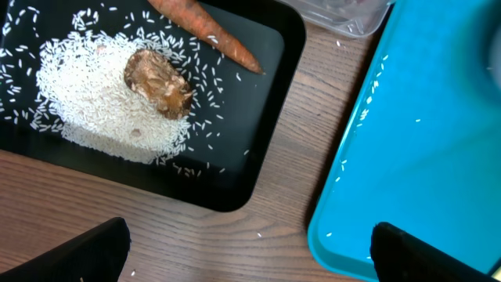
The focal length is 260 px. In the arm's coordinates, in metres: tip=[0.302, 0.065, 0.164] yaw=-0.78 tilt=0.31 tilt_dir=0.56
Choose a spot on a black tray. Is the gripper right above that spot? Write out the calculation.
Black tray: at (263, 22)
Going straight down, the gripper lands at: (238, 150)
Offset right in the picture ~ 0.024 m
Offset up in the picture ~ 0.124 m
Picture right, in the arm's axes = (cos(yaw), sin(yaw)) = (cos(-0.78), sin(-0.78)) = (0.711, -0.703)
Picture up, in the arm's axes = (-sin(yaw), cos(yaw)) = (0.703, 0.711)
Move = offset right * picture right + offset up * picture up = 0.024 * (0.711, -0.703) + 0.124 * (0.703, 0.711) = (0.104, 0.071) m
New position = tip + move = (0.302, 0.065) + (0.104, 0.071) = (0.406, 0.136) m
Length of the move = sqrt(0.104**2 + 0.071**2) = 0.126 m
Lined up (within 0.02 m)? 0.126 >= 0.02, so no
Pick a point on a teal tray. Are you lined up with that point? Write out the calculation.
Teal tray: at (415, 178)
Going straight down, the gripper lands at: (238, 150)
Offset right in the picture ~ 0.198 m
Offset up in the picture ~ -0.035 m
Picture right, in the arm's axes = (cos(yaw), sin(yaw)) = (cos(-0.78), sin(-0.78)) = (0.711, -0.703)
Picture up, in the arm's axes = (-sin(yaw), cos(yaw)) = (0.703, 0.711)
Move = offset right * picture right + offset up * picture up = 0.198 * (0.711, -0.703) + (-0.035) * (0.703, 0.711) = (0.116, -0.164) m
New position = tip + move = (0.302, 0.065) + (0.116, -0.164) = (0.418, -0.099) m
Length of the move = sqrt(0.116**2 + (-0.164)**2) = 0.201 m
Lined up (within 0.02 m)? 0.201 >= 0.02, so no
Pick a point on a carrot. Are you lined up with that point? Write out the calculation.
Carrot: at (185, 12)
Going straight down, the gripper lands at: (238, 150)
Offset right in the picture ~ -0.045 m
Offset up in the picture ~ 0.124 m
Picture right, in the arm's axes = (cos(yaw), sin(yaw)) = (cos(-0.78), sin(-0.78)) = (0.711, -0.703)
Picture up, in the arm's axes = (-sin(yaw), cos(yaw)) = (0.703, 0.711)
Move = offset right * picture right + offset up * picture up = -0.045 * (0.711, -0.703) + 0.124 * (0.703, 0.711) = (0.055, 0.120) m
New position = tip + move = (0.302, 0.065) + (0.055, 0.120) = (0.357, 0.185) m
Length of the move = sqrt(0.055**2 + 0.120**2) = 0.132 m
Lined up (within 0.02 m)? 0.132 >= 0.02, so no
